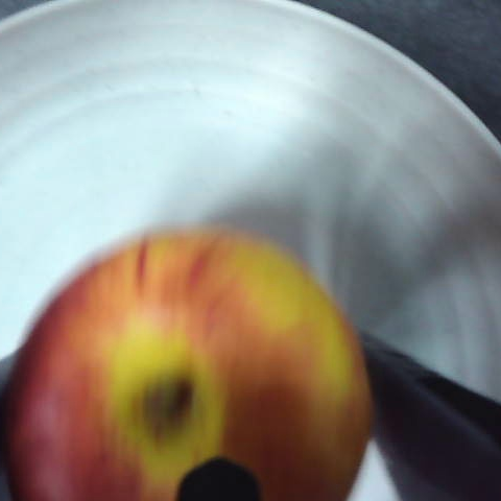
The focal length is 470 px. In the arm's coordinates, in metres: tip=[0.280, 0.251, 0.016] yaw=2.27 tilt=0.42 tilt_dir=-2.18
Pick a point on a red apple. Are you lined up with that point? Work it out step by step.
Red apple: pixel (187, 376)
Going straight down, the gripper lands at: (210, 339)
Gap right in the picture ≈ 0.003 m
Gap up in the picture ≈ 0.003 m
Picture right, in the arm's axes = (cos(yaw), sin(yaw)) = (cos(2.27), sin(2.27)) = (-0.644, 0.765)
Picture up, in the arm's axes = (-sin(yaw), cos(yaw)) = (-0.765, -0.644)
Move = gap right * picture right + gap up * picture up = 0.003 * (-0.644, 0.765) + 0.003 * (-0.765, -0.644) = (-0.004, 0.000) m
Target = tip + move = (0.280, 0.251) + (-0.004, 0.000) = (0.276, 0.251) m
Length of the move = sqrt((-0.004)^2 + 0.000^2) = 0.004 m
Lined up (within 0.02 m)? 0.004 < 0.02, so yes
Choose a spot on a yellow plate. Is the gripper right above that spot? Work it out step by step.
Yellow plate: pixel (77, 157)
Going straight down, the gripper lands at: (210, 339)
Gap right in the picture ≈ -0.038 m
Gap up in the picture ≈ 0.051 m
Picture right, in the arm's axes = (cos(yaw), sin(yaw)) = (cos(2.27), sin(2.27)) = (-0.644, 0.765)
Picture up, in the arm's axes = (-sin(yaw), cos(yaw)) = (-0.765, -0.644)
Move = gap right * picture right + gap up * picture up = -0.038 * (-0.644, 0.765) + 0.051 * (-0.765, -0.644) = (-0.015, -0.062) m
Target = tip + move = (0.280, 0.251) + (-0.015, -0.062) = (0.265, 0.189) m
Length of the move = sqrt((-0.015)^2 + (-0.062)^2) = 0.064 m
Lined up (within 0.02 m)? 0.064 >= 0.02, so no
